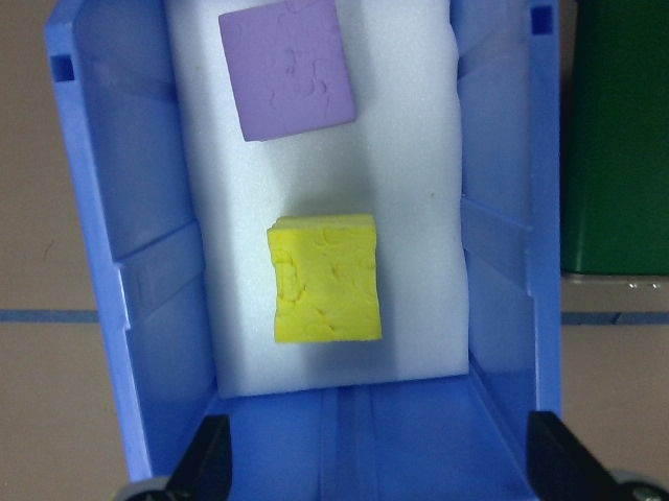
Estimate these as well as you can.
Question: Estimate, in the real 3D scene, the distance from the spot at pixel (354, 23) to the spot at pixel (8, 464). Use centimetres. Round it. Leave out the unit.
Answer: 42

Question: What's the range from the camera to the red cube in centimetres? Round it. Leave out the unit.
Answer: Red cube not found.

